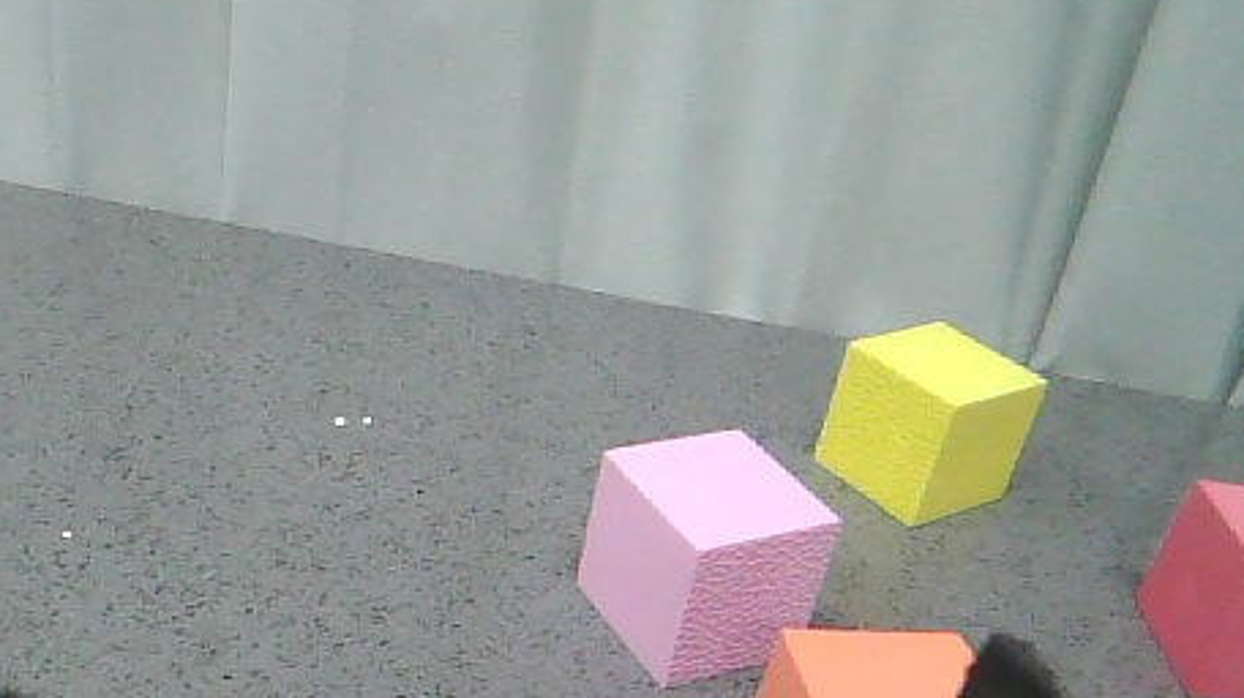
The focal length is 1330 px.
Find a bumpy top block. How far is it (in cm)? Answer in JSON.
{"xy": [934, 413], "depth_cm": 53.7}
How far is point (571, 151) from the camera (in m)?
0.677
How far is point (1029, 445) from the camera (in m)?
0.643
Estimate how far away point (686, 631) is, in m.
0.440
